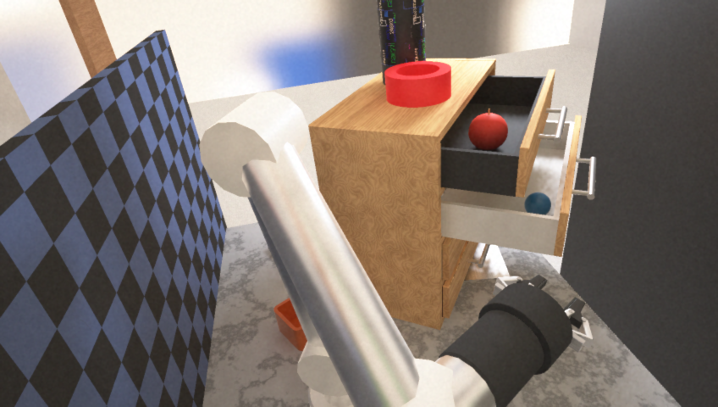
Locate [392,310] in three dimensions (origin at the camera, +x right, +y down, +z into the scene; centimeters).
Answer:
(6.6, 21.0, 85.9)

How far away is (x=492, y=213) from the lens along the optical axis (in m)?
0.677

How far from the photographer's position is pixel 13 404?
323mm

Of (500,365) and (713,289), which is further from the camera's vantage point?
(713,289)

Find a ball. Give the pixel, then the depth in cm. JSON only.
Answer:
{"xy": [538, 203], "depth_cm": 72.9}

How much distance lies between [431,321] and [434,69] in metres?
0.465

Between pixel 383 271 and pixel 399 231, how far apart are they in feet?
0.347

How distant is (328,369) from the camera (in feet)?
1.997

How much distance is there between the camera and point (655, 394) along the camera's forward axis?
0.676m

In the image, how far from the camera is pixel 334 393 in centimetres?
63.5

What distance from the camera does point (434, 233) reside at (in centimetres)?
71.8

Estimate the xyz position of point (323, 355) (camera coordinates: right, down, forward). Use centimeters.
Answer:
(-4.9, 20.7, 59.6)

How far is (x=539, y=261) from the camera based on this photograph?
966 millimetres

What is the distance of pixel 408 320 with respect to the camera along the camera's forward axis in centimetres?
85.3

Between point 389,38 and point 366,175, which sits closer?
point 366,175

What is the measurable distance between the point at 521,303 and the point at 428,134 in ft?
0.952

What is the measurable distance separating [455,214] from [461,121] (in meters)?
0.282

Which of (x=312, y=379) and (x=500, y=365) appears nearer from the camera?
(x=500, y=365)
